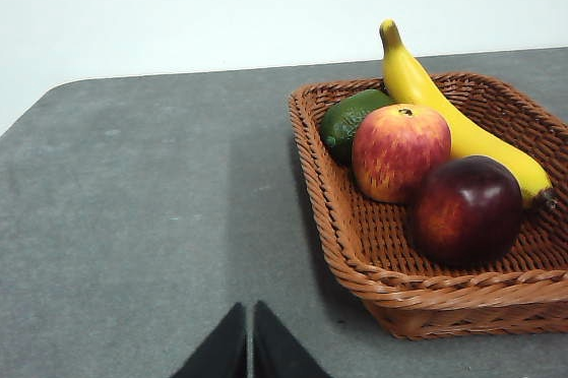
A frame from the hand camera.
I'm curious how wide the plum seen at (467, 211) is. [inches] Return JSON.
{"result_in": 2.4}
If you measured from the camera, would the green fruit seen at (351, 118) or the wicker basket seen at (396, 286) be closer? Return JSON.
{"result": "wicker basket"}
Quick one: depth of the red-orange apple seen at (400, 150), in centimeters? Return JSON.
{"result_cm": 31.7}
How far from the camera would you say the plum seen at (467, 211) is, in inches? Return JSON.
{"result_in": 10.1}
